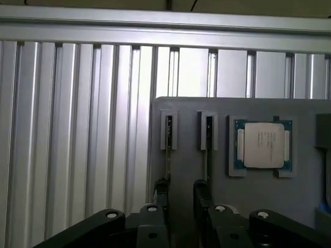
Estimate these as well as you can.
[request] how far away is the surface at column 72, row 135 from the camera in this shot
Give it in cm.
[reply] 25 centimetres
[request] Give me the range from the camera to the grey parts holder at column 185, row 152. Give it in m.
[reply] 0.23 metres
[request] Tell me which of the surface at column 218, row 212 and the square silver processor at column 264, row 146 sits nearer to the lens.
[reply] the surface at column 218, row 212
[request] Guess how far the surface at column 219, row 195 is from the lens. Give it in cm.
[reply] 23 centimetres
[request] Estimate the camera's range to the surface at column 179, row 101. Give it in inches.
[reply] 9 inches
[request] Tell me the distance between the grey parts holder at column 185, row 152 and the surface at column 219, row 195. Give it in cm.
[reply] 5 centimetres
